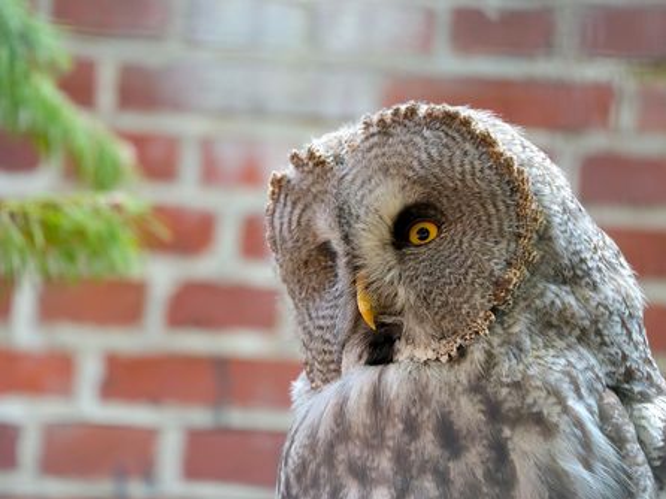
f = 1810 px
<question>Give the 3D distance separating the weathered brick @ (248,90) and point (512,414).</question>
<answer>around 0.61 metres</answer>
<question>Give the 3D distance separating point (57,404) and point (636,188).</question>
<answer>around 0.60 metres</answer>
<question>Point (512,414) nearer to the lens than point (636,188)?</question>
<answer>yes</answer>
